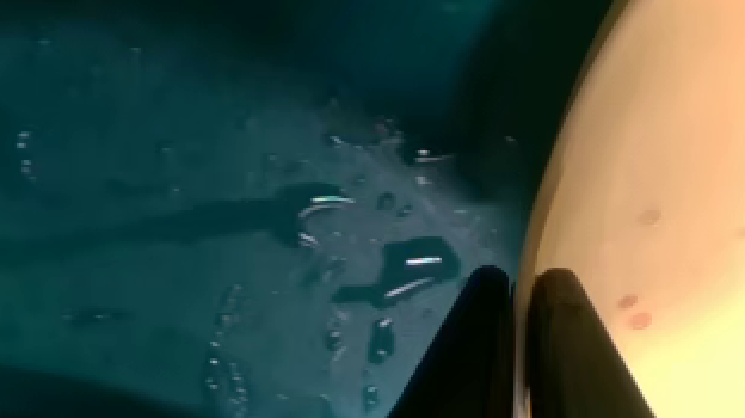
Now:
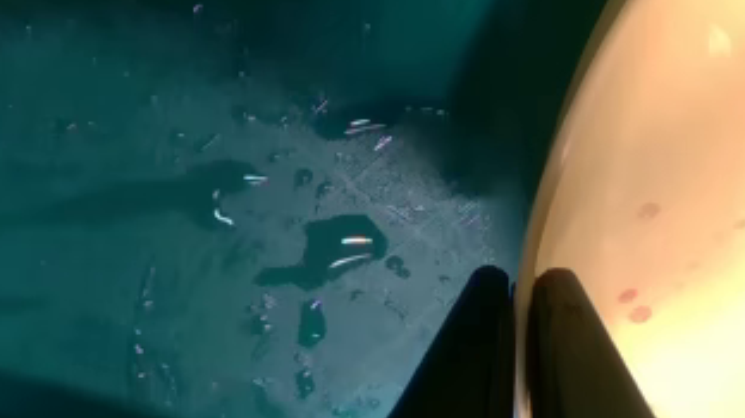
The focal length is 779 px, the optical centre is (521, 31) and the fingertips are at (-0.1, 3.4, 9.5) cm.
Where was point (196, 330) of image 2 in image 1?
[271, 345]
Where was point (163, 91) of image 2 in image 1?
[258, 116]
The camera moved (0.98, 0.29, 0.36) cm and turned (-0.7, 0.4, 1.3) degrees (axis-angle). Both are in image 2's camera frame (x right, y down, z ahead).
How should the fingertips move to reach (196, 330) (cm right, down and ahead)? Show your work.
In image 1: (271, 345)
Lens distortion: small
Without the rotation = (271, 345) rotated by (0.7, -0.4, -1.3) degrees = (273, 340)
Parallax in x = 273 - 196 = 77 px
Pixels from centre = 273 - 521 = -248 px
Depth = (focal length * move right - pixels from centre * move ahead) / parallax = (779 * 0.98 - (-248) * 0.36) / 77 = (763.42 - (-89.28)) / 77 = 852.7 / 77 = 11.1 cm
Right of the camera = (x - centre x) * depth / focal length = (196 - 521) * 11.1 / 779 = -4.6 cm
Down from the camera = (y - centre y) * depth / focal length = (330 - 31) * 11.1 / 779 = 4.3 cm
From the fingertips = (right, down, depth) - fingertips = (-4.6, 4.3, 11.1) - (-0.1, 3.4, 9.5) = (-4.5, 0.9, 1.6) cm
Between the fingers? maybe
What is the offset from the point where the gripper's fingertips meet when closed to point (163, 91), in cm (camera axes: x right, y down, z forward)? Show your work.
In image 1: (258, 116)
Lens distortion: small
Without the rotation = (258, 116) rotated by (0.7, -0.4, -1.3) degrees = (254, 113)
Parallax in x = 254 - 163 = 91 px
Pixels from centre = 254 - 521 = -267 px
Depth = (focal length * move right - pixels from centre * move ahead) / parallax = (779 * 0.98 - (-267) * 0.36) / 91 = (763.42 - (-96.12)) / 91 = 859.54 / 91 = 9.4 cm
Right of the camera = (x - centre x) * depth / focal length = (163 - 521) * 9.4 / 779 = -4.3 cm
Down from the camera = (y - centre y) * depth / focal length = (91 - 31) * 9.4 / 779 = 0.7 cm
From the fingertips = (right, down, depth) - fingertips = (-4.3, 0.7, 9.4) - (-0.1, 3.4, 9.5) = (-4.2, -2.7, -0.1) cm
Between the fingers? no
